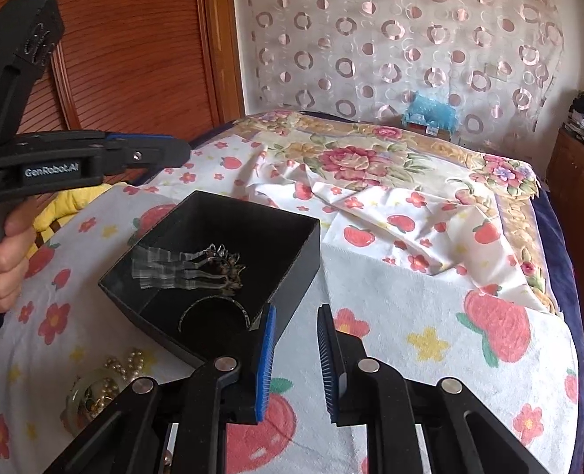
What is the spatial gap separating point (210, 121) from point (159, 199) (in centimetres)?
102.7

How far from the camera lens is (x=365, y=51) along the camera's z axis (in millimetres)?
1474

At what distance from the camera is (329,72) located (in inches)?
66.45

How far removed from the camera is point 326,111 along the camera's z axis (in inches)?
74.85

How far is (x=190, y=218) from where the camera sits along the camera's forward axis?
0.240m

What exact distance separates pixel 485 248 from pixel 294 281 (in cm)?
54.9

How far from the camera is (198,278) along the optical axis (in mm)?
228

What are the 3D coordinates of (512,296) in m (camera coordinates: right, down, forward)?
(0.409, 0.107, 0.372)

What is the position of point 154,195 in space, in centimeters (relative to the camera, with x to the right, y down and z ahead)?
(-20.2, -6.3, 36.0)

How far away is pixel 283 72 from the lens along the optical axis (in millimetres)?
1821

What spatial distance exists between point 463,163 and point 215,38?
1.250 m

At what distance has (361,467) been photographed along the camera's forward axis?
0.115 meters

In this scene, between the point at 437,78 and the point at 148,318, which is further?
the point at 437,78

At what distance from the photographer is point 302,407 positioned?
15.0 cm

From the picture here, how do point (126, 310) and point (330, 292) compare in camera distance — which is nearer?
point (126, 310)

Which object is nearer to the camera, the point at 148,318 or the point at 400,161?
the point at 148,318

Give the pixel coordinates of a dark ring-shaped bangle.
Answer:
(214,316)

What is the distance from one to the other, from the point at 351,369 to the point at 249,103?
240.5 cm
